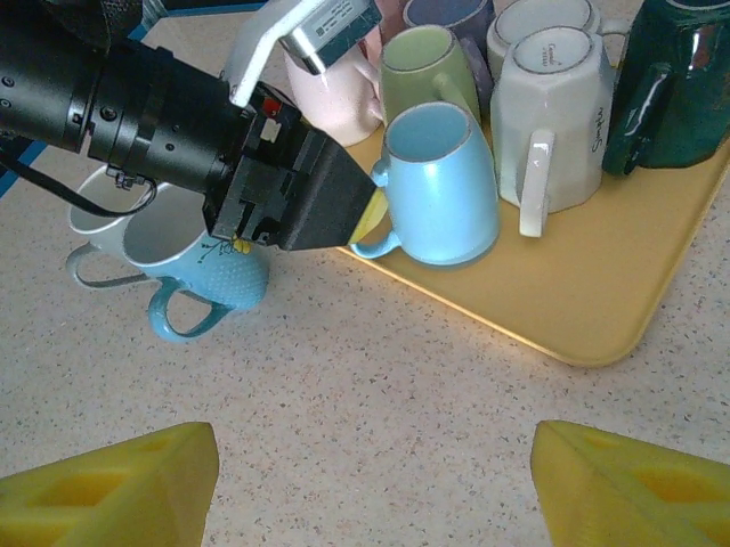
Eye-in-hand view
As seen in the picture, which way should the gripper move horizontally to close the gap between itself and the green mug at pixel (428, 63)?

right

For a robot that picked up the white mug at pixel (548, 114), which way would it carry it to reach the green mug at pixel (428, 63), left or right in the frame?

left

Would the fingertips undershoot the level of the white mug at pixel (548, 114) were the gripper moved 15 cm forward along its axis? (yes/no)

yes

